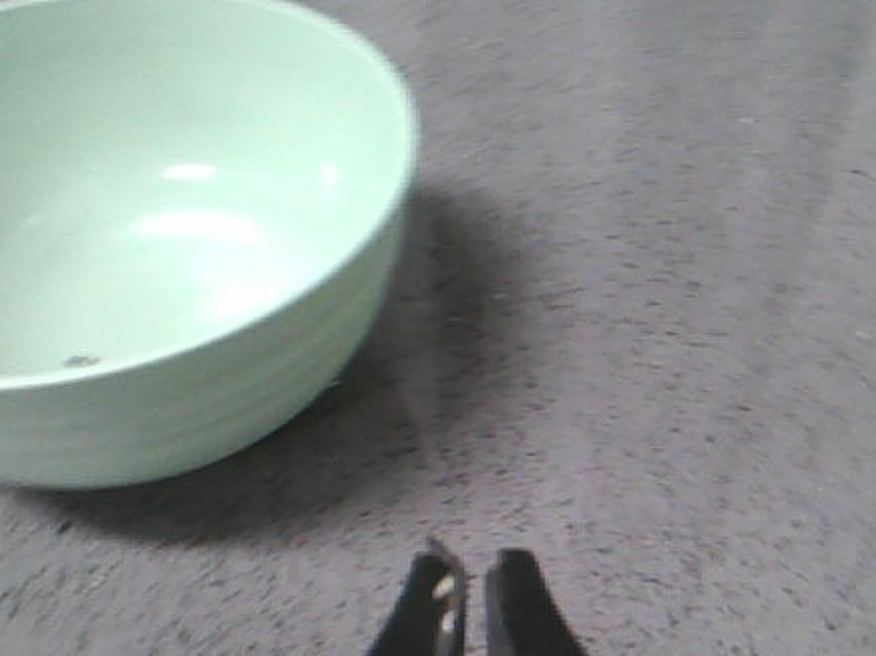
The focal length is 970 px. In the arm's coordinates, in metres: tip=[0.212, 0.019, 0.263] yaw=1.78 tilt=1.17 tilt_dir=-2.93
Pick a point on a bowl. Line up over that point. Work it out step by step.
Bowl: at (86, 220)
Going straight down, the gripper lands: below the image
Gap right in the image: about -0.140 m
Gap up in the image: about 0.241 m
Image right, in the arm's axes = (cos(yaw), sin(yaw)) = (cos(1.78), sin(1.78)) = (-0.208, 0.978)
Image up, in the arm's axes = (-sin(yaw), cos(yaw)) = (-0.978, -0.208)
Move = gap right * image right + gap up * image up = -0.140 * (-0.208, 0.978) + 0.241 * (-0.978, -0.208) = (-0.207, -0.187) m
Goal = tip + move = (0.212, 0.019) + (-0.207, -0.187) = (0.005, -0.168) m
Length of the move = sqrt((-0.207)^2 + (-0.187)^2) = 0.279 m
Lined up before moving (within 0.02 m)? 0.279 >= 0.02, so no
